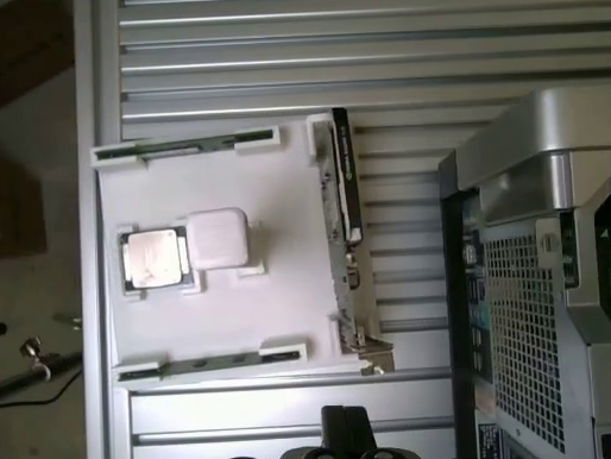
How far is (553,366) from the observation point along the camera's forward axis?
0.23 m

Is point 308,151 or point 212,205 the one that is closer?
point 308,151

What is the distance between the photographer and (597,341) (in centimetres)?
20.5

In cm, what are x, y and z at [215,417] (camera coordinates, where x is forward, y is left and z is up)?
(37.0, 7.2, -15.1)

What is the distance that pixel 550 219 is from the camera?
0.23m

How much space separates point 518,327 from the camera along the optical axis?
0.903ft

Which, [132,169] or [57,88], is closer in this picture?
[132,169]

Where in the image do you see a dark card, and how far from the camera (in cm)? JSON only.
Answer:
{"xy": [341, 190], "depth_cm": 30.3}

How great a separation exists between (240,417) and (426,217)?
0.22m

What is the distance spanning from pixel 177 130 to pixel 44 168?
42.38 inches

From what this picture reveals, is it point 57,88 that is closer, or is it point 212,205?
point 212,205

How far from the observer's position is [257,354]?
358mm

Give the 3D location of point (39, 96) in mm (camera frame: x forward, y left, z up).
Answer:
(1298, 733, 366)

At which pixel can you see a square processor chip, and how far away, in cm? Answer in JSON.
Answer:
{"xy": [153, 259], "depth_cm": 35.9}

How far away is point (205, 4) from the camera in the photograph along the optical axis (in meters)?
0.40

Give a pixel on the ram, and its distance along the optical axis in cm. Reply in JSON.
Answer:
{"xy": [187, 148], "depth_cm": 36.4}

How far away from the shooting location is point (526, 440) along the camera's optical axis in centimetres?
26.8

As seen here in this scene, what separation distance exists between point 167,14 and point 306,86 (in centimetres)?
13.4

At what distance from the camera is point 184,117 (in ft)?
1.28

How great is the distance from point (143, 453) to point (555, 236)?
0.34m
